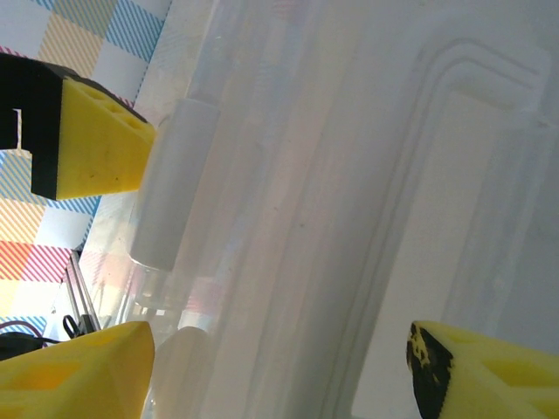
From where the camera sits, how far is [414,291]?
204 millimetres

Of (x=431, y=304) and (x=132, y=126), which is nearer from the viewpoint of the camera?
(x=132, y=126)

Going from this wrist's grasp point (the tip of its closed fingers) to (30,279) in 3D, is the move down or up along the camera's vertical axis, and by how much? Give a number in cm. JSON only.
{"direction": "down", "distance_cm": 11.3}

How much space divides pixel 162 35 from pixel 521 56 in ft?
2.03

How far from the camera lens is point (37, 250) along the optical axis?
2.348ft

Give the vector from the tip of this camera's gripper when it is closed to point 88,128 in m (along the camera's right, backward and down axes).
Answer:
(-0.088, -0.064, -0.073)

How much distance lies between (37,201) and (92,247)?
0.502 ft

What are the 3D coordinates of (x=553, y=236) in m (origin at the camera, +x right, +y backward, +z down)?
(0.130, -0.159, 0.012)

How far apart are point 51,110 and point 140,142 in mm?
46

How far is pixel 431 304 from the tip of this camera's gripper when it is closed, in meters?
0.14

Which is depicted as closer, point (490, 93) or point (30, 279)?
point (490, 93)

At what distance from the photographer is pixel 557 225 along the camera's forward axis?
0.16 metres

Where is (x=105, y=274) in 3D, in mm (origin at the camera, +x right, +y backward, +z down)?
(-289, -579, 108)

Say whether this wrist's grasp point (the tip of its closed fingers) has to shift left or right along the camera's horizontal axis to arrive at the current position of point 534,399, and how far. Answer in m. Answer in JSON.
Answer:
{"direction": "right", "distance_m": 0.041}

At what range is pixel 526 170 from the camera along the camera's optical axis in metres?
0.18

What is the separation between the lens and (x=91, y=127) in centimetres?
15.7

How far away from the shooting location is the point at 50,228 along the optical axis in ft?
2.35

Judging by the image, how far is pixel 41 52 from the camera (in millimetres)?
600

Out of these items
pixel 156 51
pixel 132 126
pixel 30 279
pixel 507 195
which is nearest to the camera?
pixel 132 126

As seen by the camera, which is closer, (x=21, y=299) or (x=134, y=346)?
(x=134, y=346)

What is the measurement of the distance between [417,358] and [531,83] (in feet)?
0.57

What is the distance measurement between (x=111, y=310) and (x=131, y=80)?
460mm

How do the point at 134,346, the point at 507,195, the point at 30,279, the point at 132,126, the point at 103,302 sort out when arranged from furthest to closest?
1. the point at 30,279
2. the point at 103,302
3. the point at 507,195
4. the point at 132,126
5. the point at 134,346

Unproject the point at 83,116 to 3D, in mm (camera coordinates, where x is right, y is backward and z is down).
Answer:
(-88, -156, -43)

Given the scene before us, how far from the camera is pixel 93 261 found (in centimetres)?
64.0

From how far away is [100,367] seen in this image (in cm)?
6.8

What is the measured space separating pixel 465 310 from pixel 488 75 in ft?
0.44
